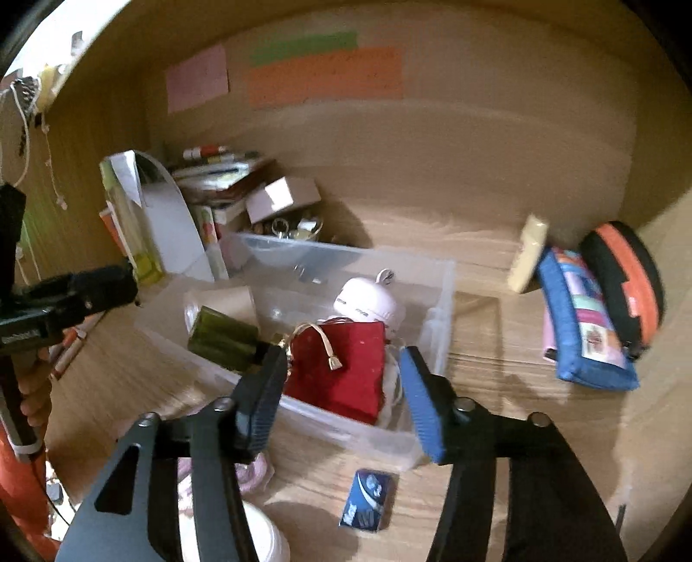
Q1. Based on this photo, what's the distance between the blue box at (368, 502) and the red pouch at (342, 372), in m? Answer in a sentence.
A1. The blue box at (368, 502) and the red pouch at (342, 372) are 0.098m apart.

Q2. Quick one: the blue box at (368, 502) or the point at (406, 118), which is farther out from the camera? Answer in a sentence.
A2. Given the point at (406, 118) and the blue box at (368, 502), the farther one from the lens is the point at (406, 118).

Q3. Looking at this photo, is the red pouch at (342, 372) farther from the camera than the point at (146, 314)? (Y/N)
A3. N

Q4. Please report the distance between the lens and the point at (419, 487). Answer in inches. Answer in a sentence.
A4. The camera sees the point at (419, 487) at a depth of 5.8in.

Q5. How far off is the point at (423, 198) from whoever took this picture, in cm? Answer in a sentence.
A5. In camera coordinates, the point at (423, 198) has a depth of 31.1cm.

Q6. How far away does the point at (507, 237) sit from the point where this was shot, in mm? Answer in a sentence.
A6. The estimated depth of the point at (507, 237) from the camera is 299mm.

